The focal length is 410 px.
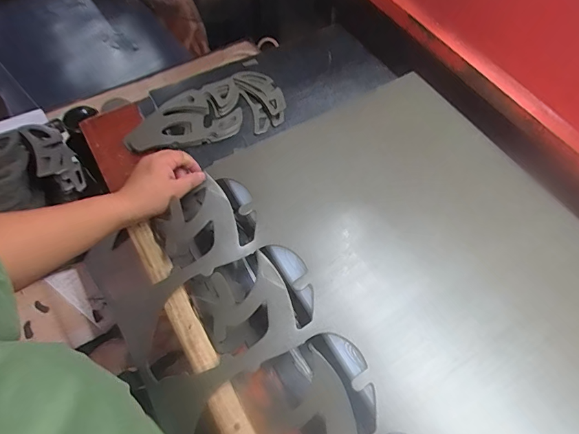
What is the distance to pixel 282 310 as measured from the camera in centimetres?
47.4

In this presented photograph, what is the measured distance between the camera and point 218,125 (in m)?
0.657

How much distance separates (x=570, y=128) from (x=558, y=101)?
3.7 cm

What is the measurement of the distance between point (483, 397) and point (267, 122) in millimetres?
481

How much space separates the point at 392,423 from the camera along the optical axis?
419mm

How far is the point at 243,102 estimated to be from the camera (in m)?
0.693

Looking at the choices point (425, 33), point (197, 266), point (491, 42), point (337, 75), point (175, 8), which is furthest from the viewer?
point (175, 8)

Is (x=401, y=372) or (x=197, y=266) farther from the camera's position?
(x=197, y=266)

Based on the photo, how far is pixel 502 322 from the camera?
0.471 meters

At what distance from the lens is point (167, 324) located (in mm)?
1112

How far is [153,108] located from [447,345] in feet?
1.854

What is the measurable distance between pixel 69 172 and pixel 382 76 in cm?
56.0

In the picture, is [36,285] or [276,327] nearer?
[276,327]

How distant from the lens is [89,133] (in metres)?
0.656

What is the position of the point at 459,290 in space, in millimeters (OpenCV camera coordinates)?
(200, 87, 488)

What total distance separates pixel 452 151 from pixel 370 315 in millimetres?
282

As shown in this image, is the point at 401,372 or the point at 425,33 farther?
the point at 425,33

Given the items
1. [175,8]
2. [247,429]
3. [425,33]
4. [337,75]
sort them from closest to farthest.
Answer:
[247,429] → [425,33] → [337,75] → [175,8]

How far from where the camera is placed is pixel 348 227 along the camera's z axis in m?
0.535

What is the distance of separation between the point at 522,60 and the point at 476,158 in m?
0.138

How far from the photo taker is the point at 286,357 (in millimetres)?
486

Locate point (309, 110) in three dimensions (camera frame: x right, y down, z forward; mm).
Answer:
(32, -176, 681)

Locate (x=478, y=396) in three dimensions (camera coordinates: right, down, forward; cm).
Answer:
(19.8, 18.9, 43.4)
